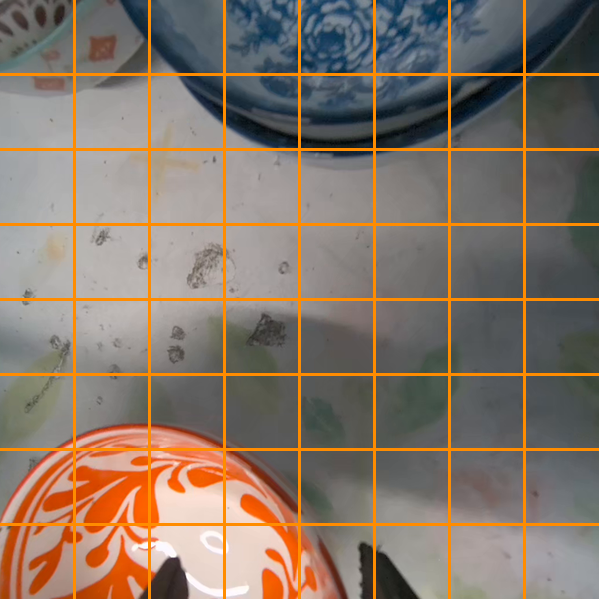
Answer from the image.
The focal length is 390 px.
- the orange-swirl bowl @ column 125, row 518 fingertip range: 0.07 metres
